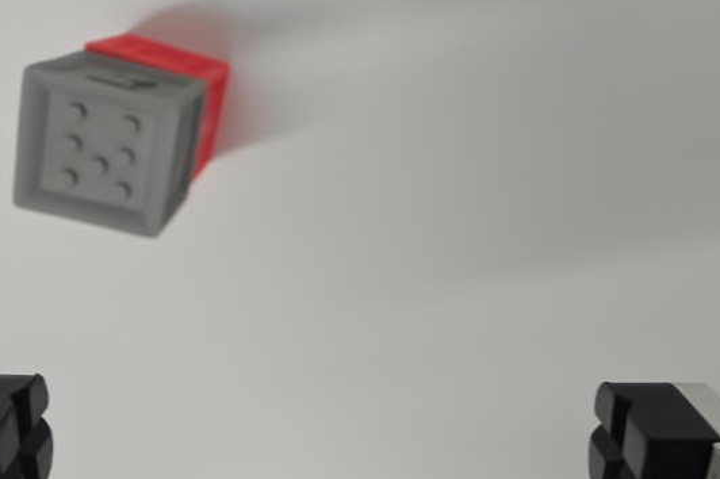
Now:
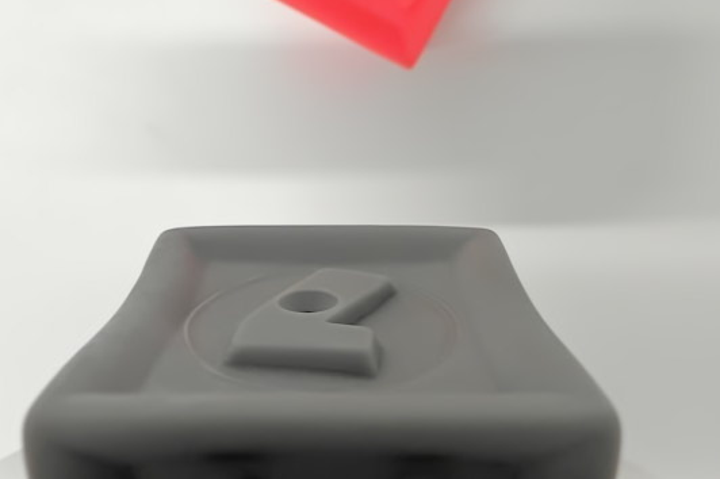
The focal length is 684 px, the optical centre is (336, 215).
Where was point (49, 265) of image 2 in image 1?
[32, 331]
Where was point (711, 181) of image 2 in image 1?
[430, 200]
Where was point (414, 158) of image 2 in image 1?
[238, 222]
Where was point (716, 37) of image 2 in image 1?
[403, 112]
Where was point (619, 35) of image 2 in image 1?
[341, 124]
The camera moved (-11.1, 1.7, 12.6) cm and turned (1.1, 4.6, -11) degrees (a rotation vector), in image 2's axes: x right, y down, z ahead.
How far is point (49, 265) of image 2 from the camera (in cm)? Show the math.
In image 1: (32, 331)
Lens distortion: small
With the camera's turn undone = (32, 331) rotated by (-1.1, -4.6, 11) degrees = (-56, 281)
Parallax in x = -56 − 49 = -105 px
Pixels from centre = -56 − 336 = -392 px
Depth = (focal length × move right − pixels from centre × move ahead) ÷ parallax = (684 × (-11.1) − (-392) × 12.6) ÷ (-105) = (-7592.4 − (-4939.2)) ÷ (-105) = -2653.2 ÷ (-105) = 25.3 cm
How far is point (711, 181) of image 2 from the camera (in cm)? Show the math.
In image 1: (430, 200)
Lens distortion: small
With the camera's turn undone = (430, 200) rotated by (-1.1, -4.6, 11) degrees = (375, 226)
Parallax in x = 375 − 711 = -336 px
Pixels from centre = 375 − 336 = 39 px
Depth = (focal length × move right − pixels from centre × move ahead) ÷ parallax = (684 × (-11.1) − 39 × 12.6) ÷ (-336) = (-7592.4 − 491.4) ÷ (-336) = -8083.8 ÷ (-336) = 24.1 cm
